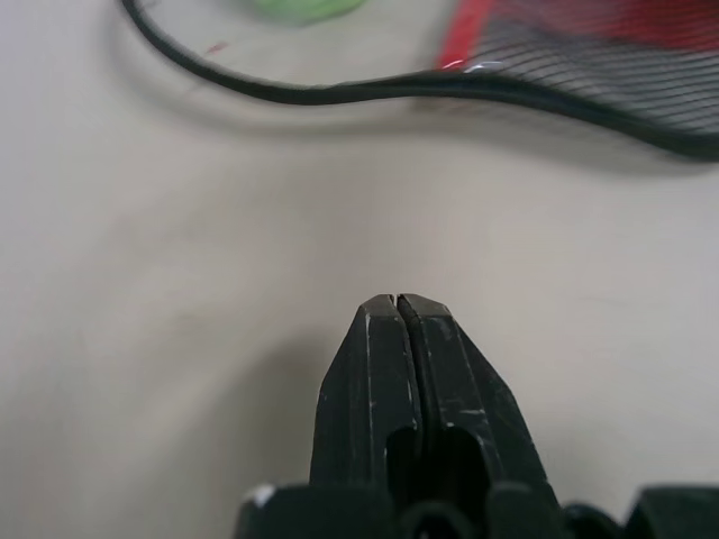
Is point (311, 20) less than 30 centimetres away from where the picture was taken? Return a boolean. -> True
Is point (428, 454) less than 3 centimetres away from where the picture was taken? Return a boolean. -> False
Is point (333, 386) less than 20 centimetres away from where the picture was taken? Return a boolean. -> True
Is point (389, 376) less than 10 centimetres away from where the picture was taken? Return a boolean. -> True
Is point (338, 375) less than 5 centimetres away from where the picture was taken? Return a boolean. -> False
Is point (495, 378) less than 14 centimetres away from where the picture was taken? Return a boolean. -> True
